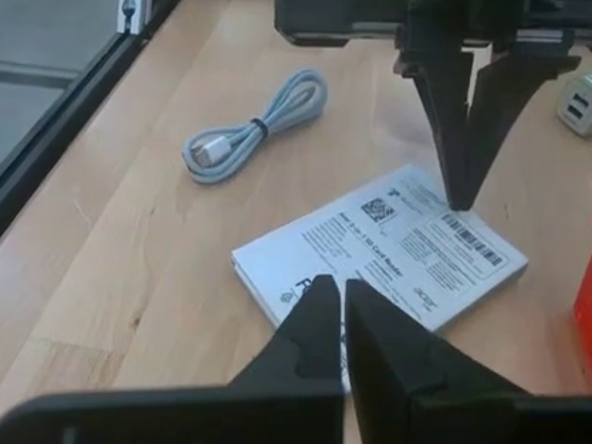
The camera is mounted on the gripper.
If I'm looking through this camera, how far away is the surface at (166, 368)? 20.1 centimetres
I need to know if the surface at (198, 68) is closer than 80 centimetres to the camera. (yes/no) Yes
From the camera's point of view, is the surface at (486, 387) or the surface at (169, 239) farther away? The surface at (169, 239)
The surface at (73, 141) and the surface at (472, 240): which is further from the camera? The surface at (73, 141)
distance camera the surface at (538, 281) 22.7 centimetres
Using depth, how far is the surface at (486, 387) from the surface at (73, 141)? 30.7 centimetres
